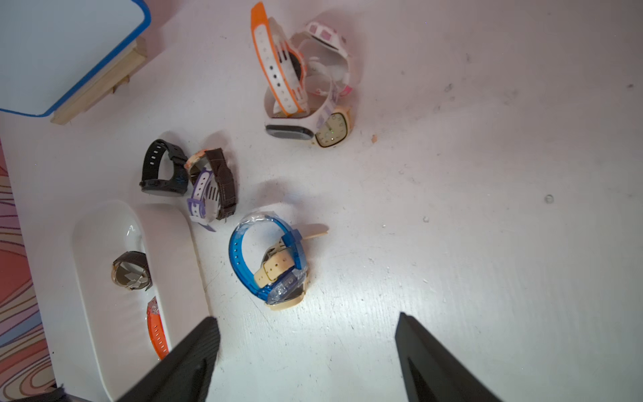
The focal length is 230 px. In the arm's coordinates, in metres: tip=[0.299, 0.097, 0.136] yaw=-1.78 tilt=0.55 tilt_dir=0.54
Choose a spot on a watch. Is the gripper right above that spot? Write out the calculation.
Watch: at (172, 187)
Where the gripper would land: (365, 249)
Gap right in the image ≈ -0.219 m
Gap up in the image ≈ 0.052 m
Image right, in the arm's axes = (cos(yaw), sin(yaw)) = (cos(-1.78), sin(-1.78)) = (-0.208, -0.978)
Image up, in the arm's axes = (-sin(yaw), cos(yaw)) = (0.978, -0.208)
Move = gap right × image right + gap up × image up = -0.219 × (-0.208, -0.978) + 0.052 × (0.978, -0.208) = (0.096, 0.203) m
Goal = tip + move = (0.299, 0.097) + (0.096, 0.203) = (0.395, 0.300) m
Distance to move = √(0.096² + 0.203²) = 0.225 m
Lined up (within 0.02 m)? 0.225 ≥ 0.02, so no
